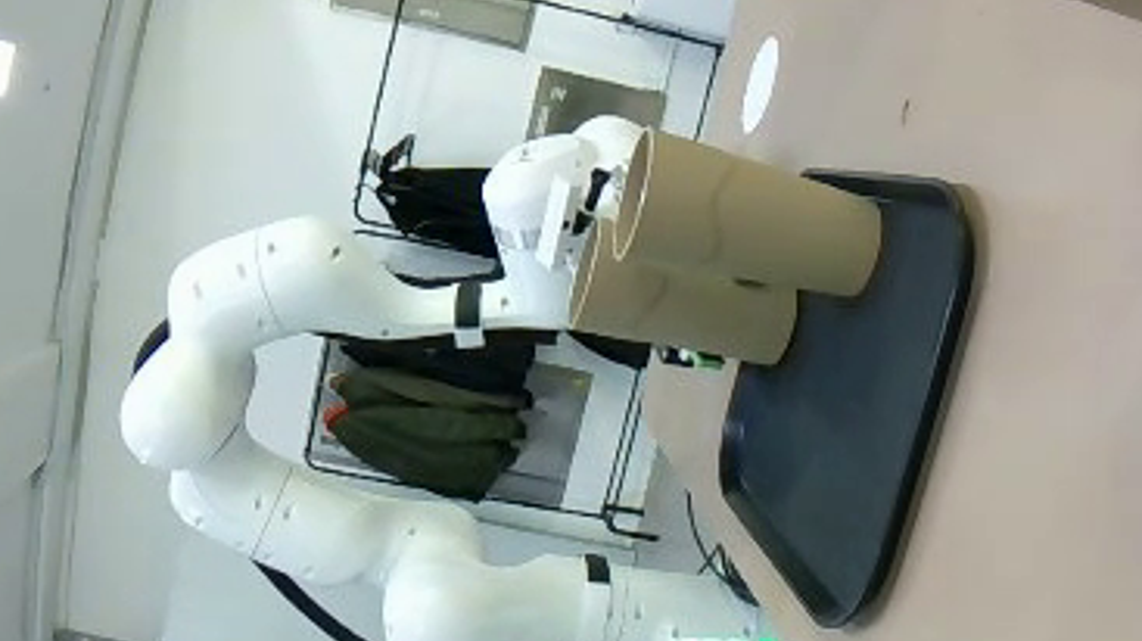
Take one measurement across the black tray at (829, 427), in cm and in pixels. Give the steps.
Real size ≈ 26.5 cm
Edge pixels: (784, 573), (907, 178)
Size in pixels = √((907 − 784)² + (573 − 178)²) = 414 px
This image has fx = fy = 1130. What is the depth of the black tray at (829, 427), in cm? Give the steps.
Distance from the camera = focal length × real size ÷ size in pixels = 1130 × 26.5 ÷ 414 = 72.3 cm
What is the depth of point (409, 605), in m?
1.07
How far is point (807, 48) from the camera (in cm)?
93.4
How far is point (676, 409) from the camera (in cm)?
114.6
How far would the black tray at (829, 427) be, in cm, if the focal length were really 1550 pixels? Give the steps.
Distance from the camera = focal length × real size ÷ size in pixels = 1550 × 26.5 ÷ 414 = 99.2 cm
